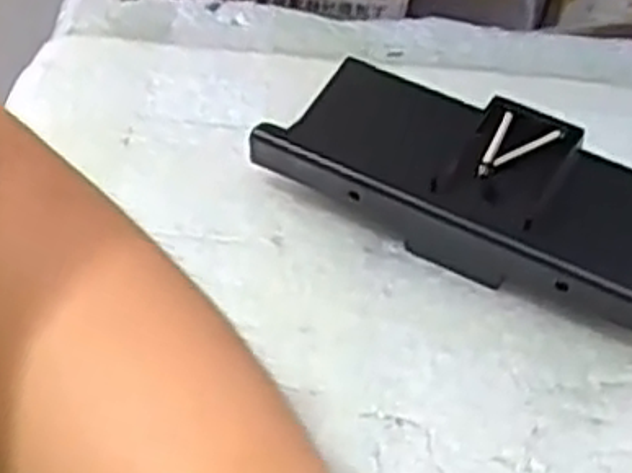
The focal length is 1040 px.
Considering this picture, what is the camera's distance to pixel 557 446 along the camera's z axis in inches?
12.72

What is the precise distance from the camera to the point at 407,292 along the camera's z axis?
0.366m

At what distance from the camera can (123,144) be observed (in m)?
0.413

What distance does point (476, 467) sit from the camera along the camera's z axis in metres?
0.316

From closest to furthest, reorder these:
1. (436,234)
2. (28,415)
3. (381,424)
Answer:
(28,415), (381,424), (436,234)

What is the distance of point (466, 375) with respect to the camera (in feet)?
1.114

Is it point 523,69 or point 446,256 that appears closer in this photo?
point 446,256

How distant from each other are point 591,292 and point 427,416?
7.0 centimetres

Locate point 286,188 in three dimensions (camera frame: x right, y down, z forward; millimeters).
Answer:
(-11, -18, 392)

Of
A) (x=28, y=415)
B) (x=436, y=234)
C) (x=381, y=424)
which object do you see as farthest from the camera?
(x=436, y=234)

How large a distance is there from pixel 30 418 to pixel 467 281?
0.630 feet

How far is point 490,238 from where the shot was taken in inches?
13.81

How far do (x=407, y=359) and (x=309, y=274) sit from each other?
1.91 inches

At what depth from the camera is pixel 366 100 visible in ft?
1.404

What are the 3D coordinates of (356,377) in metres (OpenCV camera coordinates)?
(0.013, 0.045, 0.333)

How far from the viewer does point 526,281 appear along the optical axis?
0.360 metres

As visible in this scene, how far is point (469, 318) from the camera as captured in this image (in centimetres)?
35.8

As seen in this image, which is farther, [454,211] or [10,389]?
[454,211]

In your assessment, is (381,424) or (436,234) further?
(436,234)

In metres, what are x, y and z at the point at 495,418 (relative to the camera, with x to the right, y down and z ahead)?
(0.057, 0.057, 0.328)

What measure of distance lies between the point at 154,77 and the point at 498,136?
0.149m

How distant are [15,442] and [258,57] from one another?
27.6 centimetres

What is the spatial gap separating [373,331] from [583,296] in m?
0.072
